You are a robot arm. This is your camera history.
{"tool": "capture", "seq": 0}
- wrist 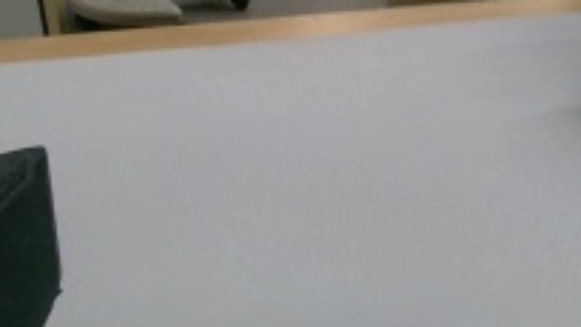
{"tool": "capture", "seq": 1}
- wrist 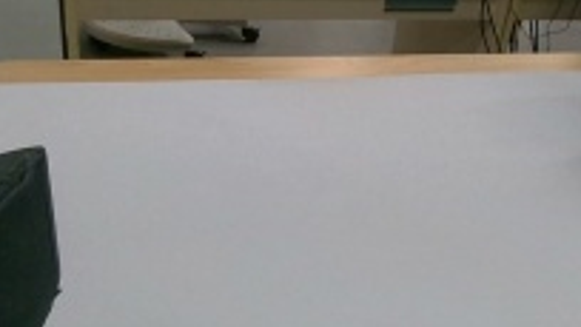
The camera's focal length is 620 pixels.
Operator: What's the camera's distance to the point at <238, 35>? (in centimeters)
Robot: From the look of it, the point at <238, 35> is 226.3 cm from the camera.
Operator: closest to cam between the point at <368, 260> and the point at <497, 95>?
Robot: Between the point at <368, 260> and the point at <497, 95>, the one closer to the camera is the point at <368, 260>.
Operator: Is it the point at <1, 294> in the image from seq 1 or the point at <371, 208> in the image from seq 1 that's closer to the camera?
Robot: Between the point at <1, 294> in the image from seq 1 and the point at <371, 208> in the image from seq 1, the one that comes first in depth is the point at <1, 294> in the image from seq 1.
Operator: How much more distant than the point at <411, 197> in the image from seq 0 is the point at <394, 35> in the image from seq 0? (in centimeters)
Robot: The distance from the camera to the point at <394, 35> in the image from seq 0 exceeds that to the point at <411, 197> in the image from seq 0 by 16.3 cm.
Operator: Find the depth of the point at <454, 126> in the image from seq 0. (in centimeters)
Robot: Relative to the camera, the point at <454, 126> in the image from seq 0 sits at a depth of 33.5 cm.
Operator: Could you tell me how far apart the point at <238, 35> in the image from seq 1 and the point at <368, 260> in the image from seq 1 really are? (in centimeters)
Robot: The direct distance between the point at <238, 35> in the image from seq 1 and the point at <368, 260> in the image from seq 1 works out to 205.7 cm.
